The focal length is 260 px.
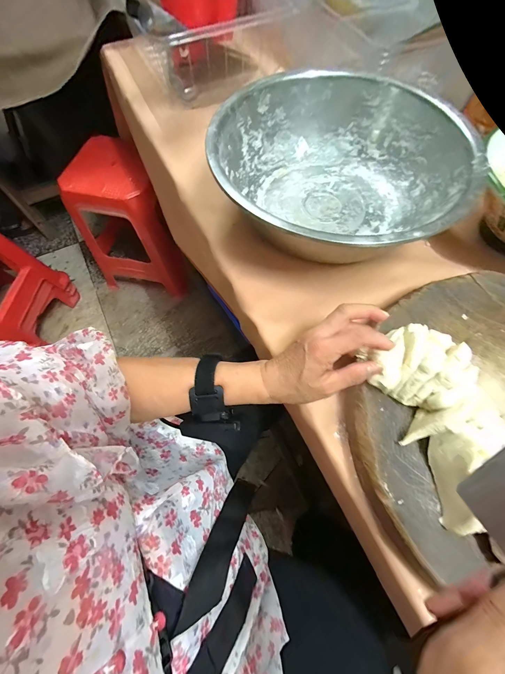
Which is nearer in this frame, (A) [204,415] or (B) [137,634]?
(B) [137,634]

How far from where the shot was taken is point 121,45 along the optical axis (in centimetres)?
64.3

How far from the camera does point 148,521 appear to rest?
0.802 ft

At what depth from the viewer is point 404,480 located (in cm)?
24.0

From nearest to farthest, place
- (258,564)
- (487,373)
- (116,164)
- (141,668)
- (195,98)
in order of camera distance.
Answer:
(141,668)
(487,373)
(258,564)
(195,98)
(116,164)

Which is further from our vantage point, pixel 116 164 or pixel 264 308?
pixel 116 164

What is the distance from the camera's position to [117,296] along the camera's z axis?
3.877ft

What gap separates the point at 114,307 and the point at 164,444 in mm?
987

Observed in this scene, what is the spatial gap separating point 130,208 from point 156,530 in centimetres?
88.5

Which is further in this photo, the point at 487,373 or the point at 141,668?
the point at 487,373

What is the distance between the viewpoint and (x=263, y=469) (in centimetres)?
90.4

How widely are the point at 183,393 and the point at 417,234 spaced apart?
291 mm

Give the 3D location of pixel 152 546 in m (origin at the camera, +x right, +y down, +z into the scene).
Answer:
(-0.089, 0.187, 0.234)

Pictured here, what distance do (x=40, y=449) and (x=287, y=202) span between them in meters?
0.443

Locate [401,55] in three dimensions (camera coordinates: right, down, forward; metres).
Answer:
(0.243, -0.459, 0.427)

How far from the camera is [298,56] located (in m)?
0.563

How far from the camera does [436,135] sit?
37.8cm

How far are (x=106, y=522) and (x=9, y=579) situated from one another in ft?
0.175

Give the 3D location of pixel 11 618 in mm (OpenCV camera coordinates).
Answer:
(-119, 139, 129)

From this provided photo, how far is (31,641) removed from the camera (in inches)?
5.11

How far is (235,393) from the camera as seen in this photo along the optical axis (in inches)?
10.83

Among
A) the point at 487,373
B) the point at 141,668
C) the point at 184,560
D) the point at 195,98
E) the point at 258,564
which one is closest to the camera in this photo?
the point at 141,668

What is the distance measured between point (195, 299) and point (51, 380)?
0.915m
